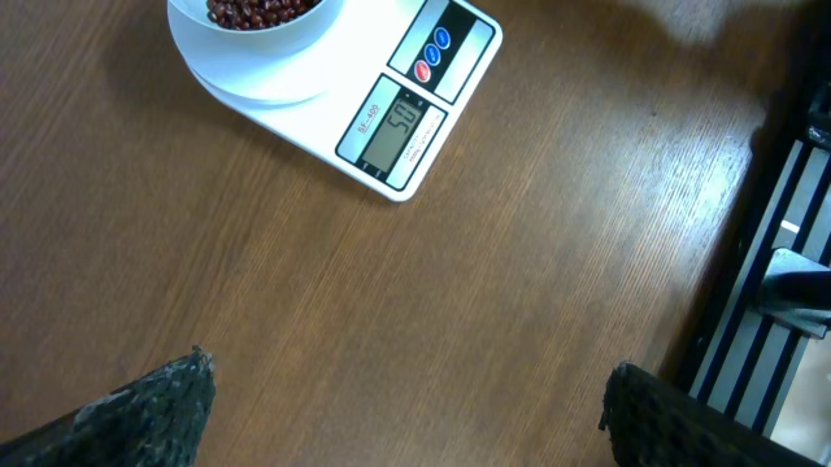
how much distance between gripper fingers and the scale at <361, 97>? approximately 242 millimeters
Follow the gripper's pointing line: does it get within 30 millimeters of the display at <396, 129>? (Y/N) Y
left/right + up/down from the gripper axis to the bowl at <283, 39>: 79 millimeters left / 66 millimeters up
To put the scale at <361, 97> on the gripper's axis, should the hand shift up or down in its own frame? up
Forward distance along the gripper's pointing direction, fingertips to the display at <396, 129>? approximately 229 millimeters
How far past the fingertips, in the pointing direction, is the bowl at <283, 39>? approximately 205 millimeters
